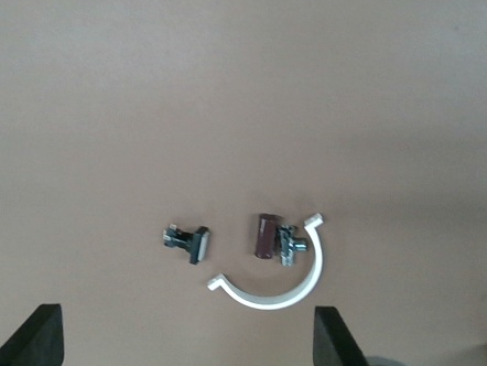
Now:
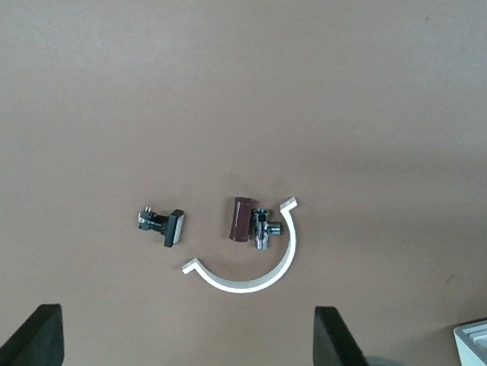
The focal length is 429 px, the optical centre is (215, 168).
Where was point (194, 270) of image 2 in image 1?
[220, 287]
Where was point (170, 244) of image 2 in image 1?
[195, 261]
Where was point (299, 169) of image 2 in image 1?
[323, 185]
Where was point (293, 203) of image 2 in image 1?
[318, 220]
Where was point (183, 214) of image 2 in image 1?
[208, 231]
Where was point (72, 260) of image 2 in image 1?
[100, 276]
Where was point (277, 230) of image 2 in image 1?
[302, 247]
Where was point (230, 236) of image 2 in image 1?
[255, 253]
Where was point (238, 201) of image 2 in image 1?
[262, 218]
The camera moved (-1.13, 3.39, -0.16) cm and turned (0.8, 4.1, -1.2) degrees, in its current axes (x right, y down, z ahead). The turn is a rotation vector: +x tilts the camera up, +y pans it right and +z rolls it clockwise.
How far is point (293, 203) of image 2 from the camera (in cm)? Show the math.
Same point in image 1: (318, 220)
Lens distortion: small
Without the rotation = (318, 220) rotated by (-0.8, -4.1, 1.2) degrees = (285, 227)
Parallax in y = 227 - 203 = 24 px
Pixels from centre = 227 - 168 = 59 px
Depth = (focal length * move down - pixels from centre * move ahead) / parallax = (429 * 3.39 - 59 * (-0.16)) / 24 = (1454.31 - (-9.44)) / 24 = 1463.75 / 24 = 61.0 cm
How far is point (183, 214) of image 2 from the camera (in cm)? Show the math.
Same point in image 1: (208, 231)
Lens distortion: small
Without the rotation = (208, 231) rotated by (-0.8, -4.1, 1.2) degrees = (176, 237)
Parallax in y = 237 - 214 = 23 px
Pixels from centre = 237 - 168 = 69 px
Depth = (focal length * move down - pixels from centre * move ahead) / parallax = (429 * 3.39 - 69 * (-0.16)) / 23 = (1454.31 - (-11.04)) / 23 = 1465.35 / 23 = 63.7 cm
